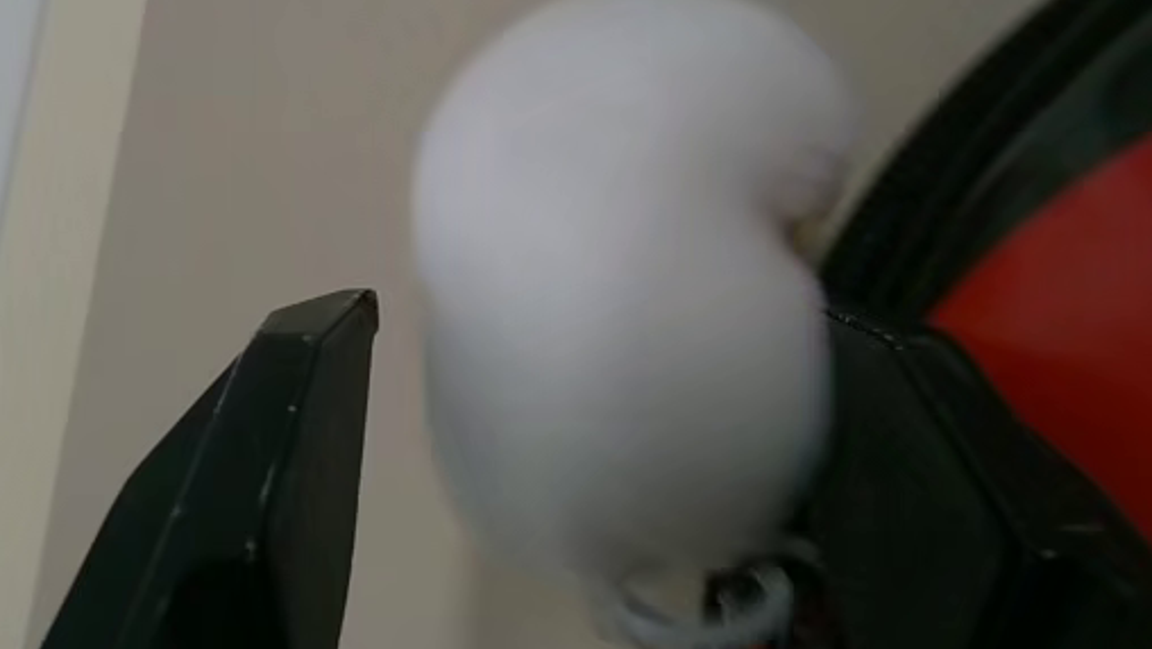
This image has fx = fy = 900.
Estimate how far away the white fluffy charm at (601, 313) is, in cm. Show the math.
True size ~ 3.7 cm
Endpoints: (428, 299), (823, 333)
Apparent size = sqrt((823 - 428)**2 + (333 - 299)**2) = 396 px
Distance from the camera = focal length * true size / apparent size = 900 * 3.7 / 396 = 8.4 cm
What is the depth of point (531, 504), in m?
0.081
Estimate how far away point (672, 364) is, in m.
0.078
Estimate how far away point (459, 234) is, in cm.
8.4
